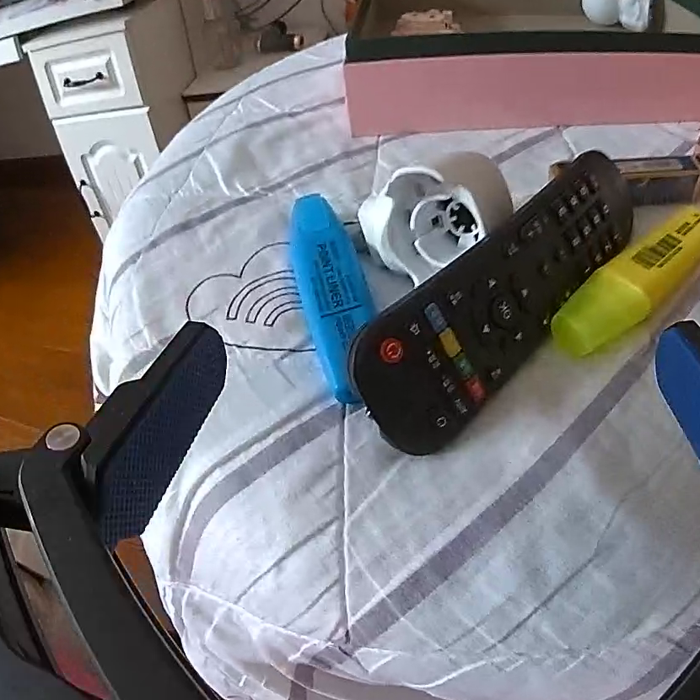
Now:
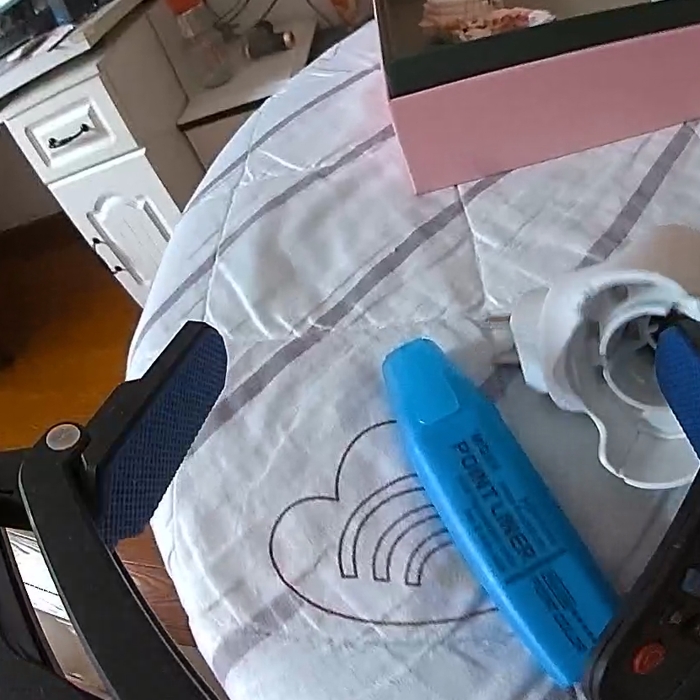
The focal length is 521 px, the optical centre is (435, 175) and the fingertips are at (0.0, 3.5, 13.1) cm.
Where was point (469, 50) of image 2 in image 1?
[407, 41]
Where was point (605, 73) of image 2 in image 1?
[505, 77]
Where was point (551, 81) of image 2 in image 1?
[463, 75]
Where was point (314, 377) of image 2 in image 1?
[248, 215]
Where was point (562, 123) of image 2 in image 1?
[464, 107]
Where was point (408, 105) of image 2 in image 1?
[356, 70]
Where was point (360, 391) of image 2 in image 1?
[275, 225]
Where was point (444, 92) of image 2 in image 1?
[382, 66]
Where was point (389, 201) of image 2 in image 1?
[331, 137]
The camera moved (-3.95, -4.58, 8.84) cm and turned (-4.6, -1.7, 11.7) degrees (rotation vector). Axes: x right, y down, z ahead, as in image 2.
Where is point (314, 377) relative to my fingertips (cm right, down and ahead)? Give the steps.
Same point in image 1: (248, 215)
Lens distortion: significant, but it mostly cancels in the depth
Without the rotation = (248, 215) rotated by (4.6, 1.7, -11.7) degrees = (274, 208)
Shift in y = 208 - 377 = -169 px
Pixels from centre = 208 - 175 = 33 px
Depth = (focal length * move down - pixels from centre * move ahead) / shift = (521 * (-4.58) - 33 * 8.84) / (-169) = (-2386.18 - 291.72) / (-169) = -2677.9 / (-169) = 15.8 cm
Right of the camera ≈ -4.0 cm
Down from the camera ≈ 6.6 cm
From the fingertips = (right, down, depth) - fingertips = (-4.0, 6.6, 15.8) - (0.0, 3.5, 13.1) = (-4.0, 3.1, 2.7) cm
Between the fingers? no
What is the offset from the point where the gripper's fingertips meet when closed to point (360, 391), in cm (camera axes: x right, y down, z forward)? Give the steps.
Same point in image 1: (275, 225)
Lens distortion: significant, but it mostly cancels in the depth
Without the rotation = (275, 225) rotated by (4.6, 1.7, -11.7) degrees = (302, 212)
Shift in y = 212 - 391 = -179 px
Pixels from centre = 212 - 175 = 37 px
Depth = (focal length * move down - pixels from centre * move ahead) / shift = (521 * (-4.58) - 37 * 8.84) / (-179) = (-2386.18 - 327.08) / (-179) = -2713.26 / (-179) = 15.2 cm
Right of the camera ≈ -2.4 cm
Down from the camera ≈ 6.8 cm
From the fingertips = (right, down, depth) - fingertips = (-2.4, 6.8, 15.2) - (0.0, 3.5, 13.1) = (-2.4, 3.3, 2.1) cm
Between the fingers? no
